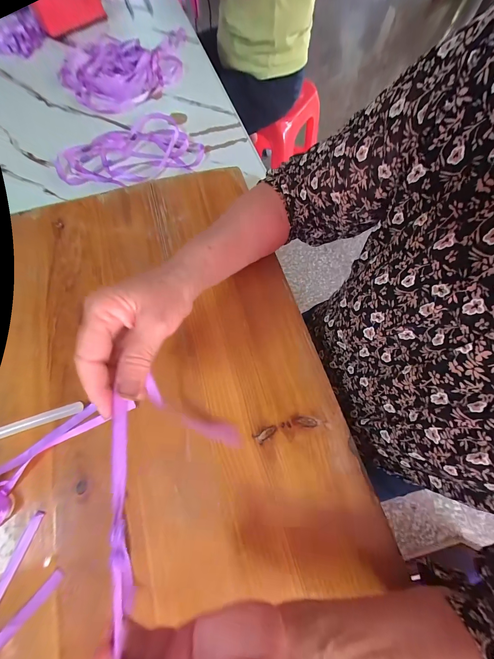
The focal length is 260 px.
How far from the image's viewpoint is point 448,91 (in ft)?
0.554

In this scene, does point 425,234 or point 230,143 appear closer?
point 425,234

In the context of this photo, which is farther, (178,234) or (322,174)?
(178,234)

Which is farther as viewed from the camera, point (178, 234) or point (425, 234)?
point (178, 234)

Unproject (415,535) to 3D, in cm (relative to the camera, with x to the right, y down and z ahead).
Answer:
(55.6, 67.7, 86.5)

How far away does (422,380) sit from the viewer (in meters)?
0.213

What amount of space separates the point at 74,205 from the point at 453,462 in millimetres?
543

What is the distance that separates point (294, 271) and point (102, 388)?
115.9 centimetres

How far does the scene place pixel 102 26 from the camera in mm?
678

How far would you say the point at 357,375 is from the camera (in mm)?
303

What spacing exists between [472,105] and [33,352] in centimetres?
45.9

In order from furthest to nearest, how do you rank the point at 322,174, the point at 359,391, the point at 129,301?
the point at 359,391
the point at 322,174
the point at 129,301

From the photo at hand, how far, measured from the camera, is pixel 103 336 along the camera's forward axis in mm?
188

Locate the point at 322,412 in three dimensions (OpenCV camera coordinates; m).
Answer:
(0.083, 0.091, 0.291)

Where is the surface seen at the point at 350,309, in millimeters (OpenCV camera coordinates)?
(112, -22, 283)

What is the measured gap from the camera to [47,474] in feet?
0.875

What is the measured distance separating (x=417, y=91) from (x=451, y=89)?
0.092 ft

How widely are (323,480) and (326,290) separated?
3.416ft

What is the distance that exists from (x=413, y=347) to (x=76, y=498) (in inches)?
13.65

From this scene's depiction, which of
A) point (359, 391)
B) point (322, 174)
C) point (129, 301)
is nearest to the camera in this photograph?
point (129, 301)

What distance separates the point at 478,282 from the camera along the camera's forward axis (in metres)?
0.169

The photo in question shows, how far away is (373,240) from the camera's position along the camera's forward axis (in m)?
0.271

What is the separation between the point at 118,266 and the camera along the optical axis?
35.1cm
